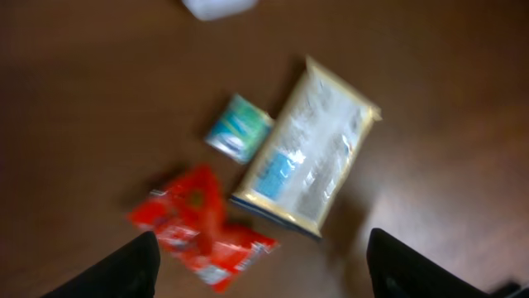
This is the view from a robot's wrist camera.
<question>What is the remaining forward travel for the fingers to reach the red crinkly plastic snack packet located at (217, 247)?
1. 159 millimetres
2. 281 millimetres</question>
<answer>1</answer>
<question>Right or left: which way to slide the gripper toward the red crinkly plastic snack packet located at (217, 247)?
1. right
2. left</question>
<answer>2</answer>
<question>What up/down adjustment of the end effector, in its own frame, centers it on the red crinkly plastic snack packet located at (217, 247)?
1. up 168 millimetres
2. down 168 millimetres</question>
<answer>2</answer>
